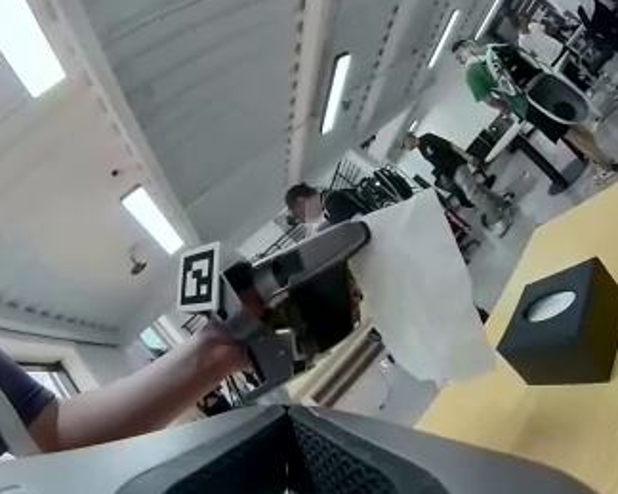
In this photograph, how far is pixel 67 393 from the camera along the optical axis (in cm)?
227.0

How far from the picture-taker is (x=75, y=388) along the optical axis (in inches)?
93.36

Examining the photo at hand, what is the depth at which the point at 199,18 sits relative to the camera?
1.634 meters

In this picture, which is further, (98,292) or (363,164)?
(363,164)

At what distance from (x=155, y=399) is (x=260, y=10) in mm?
2690

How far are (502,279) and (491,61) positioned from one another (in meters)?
1.750

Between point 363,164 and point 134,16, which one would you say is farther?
point 363,164

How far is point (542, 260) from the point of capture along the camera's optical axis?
0.482 metres

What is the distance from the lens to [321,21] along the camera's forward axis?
2318 millimetres

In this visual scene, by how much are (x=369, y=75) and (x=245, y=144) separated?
96.35 inches

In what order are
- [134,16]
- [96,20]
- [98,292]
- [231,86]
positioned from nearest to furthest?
[96,20], [134,16], [231,86], [98,292]

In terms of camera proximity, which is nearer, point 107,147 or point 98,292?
point 107,147

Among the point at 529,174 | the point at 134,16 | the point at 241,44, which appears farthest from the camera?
the point at 529,174

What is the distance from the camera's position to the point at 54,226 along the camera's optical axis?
1836 mm

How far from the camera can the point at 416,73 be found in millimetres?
5052

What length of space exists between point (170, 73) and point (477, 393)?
2424mm

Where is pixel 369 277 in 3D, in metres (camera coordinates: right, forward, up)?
(0.051, 0.244, -0.026)

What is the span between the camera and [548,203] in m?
2.491

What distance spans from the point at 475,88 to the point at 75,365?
4611mm

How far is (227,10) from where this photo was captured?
5.738ft

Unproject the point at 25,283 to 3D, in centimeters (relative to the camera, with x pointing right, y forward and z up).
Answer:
(-247.6, 186.4, -30.0)

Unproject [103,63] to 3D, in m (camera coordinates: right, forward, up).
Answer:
(-1.101, 1.217, 1.021)

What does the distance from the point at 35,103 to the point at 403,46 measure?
4.924m
